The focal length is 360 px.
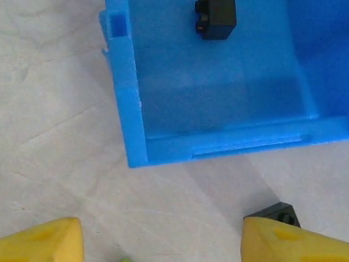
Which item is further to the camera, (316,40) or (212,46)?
(212,46)

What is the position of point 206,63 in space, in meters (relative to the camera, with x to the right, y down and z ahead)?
(0.025, -0.052, 0.275)

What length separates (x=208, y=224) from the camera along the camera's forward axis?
26.7 centimetres

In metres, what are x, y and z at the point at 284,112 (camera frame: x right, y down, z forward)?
(0.084, -0.015, 0.276)

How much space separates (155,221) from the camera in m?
0.264

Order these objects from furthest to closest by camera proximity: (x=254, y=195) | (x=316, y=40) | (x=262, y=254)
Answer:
(x=254, y=195) → (x=316, y=40) → (x=262, y=254)

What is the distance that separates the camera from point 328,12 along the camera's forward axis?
0.762 feet

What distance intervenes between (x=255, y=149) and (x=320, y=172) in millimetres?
81

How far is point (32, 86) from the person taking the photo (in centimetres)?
26.3

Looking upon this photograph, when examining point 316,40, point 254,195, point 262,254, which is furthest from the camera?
point 254,195

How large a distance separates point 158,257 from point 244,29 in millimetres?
185

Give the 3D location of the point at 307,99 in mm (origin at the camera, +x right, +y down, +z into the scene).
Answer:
(101, -24, 274)

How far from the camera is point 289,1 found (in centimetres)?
28.1

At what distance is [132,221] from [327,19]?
0.194 m

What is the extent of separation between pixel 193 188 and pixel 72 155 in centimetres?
9.3

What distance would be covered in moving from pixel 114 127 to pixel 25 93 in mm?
72

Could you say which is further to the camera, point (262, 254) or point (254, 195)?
point (254, 195)

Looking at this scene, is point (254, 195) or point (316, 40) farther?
point (254, 195)

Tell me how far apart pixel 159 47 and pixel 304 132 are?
12.4 cm

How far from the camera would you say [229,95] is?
0.274 meters

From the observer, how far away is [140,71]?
26.9cm

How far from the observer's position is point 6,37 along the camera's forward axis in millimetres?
263

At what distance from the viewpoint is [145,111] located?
0.267m
